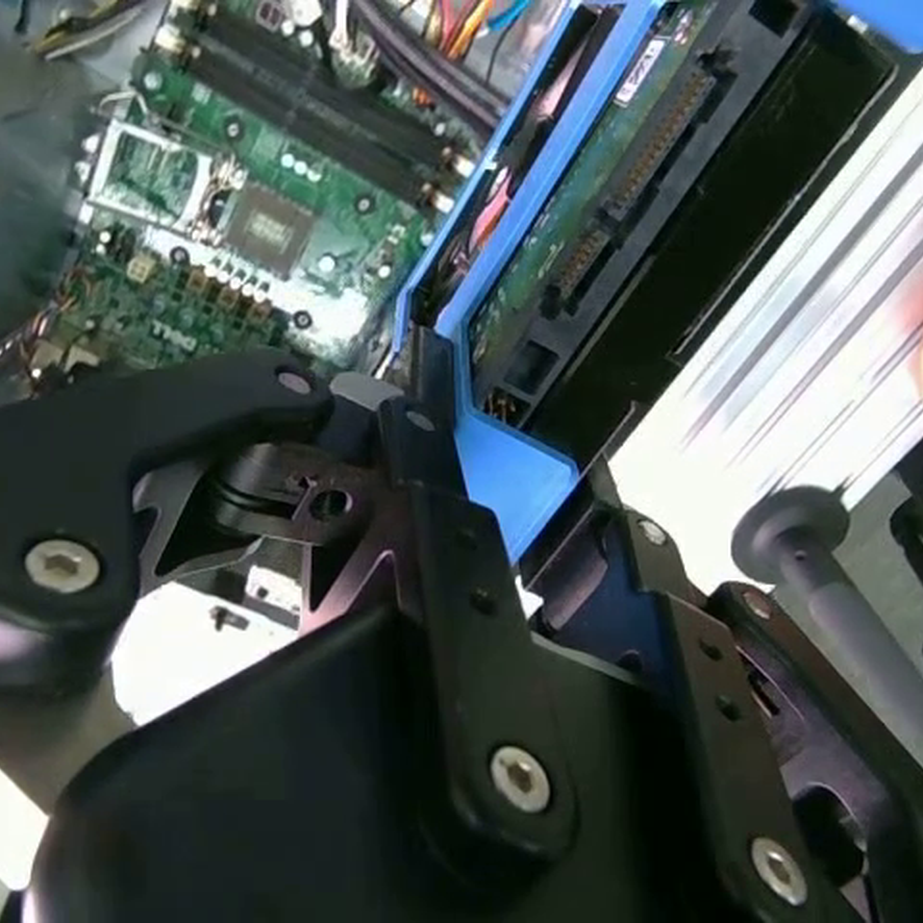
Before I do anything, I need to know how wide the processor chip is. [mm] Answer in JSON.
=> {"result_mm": 40}
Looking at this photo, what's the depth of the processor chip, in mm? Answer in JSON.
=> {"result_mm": 408}
